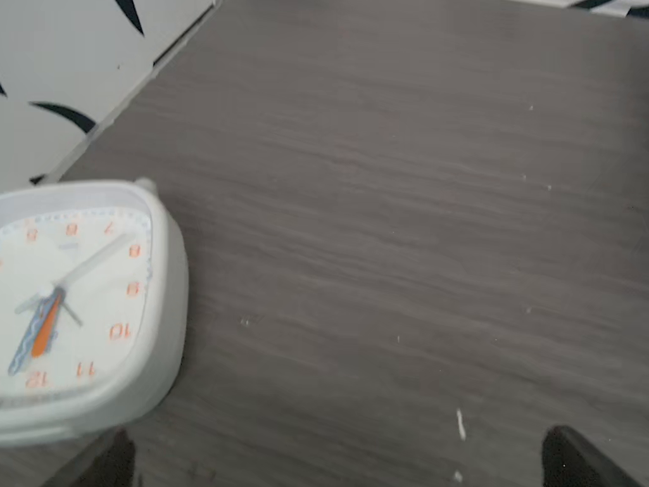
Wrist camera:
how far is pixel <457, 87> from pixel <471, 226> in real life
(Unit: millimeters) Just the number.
126
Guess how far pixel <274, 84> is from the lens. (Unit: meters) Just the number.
0.310
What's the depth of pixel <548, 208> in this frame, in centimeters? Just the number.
24.0
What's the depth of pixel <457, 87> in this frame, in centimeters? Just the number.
30.8
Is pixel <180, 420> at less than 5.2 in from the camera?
No.
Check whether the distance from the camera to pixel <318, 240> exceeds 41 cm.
No.
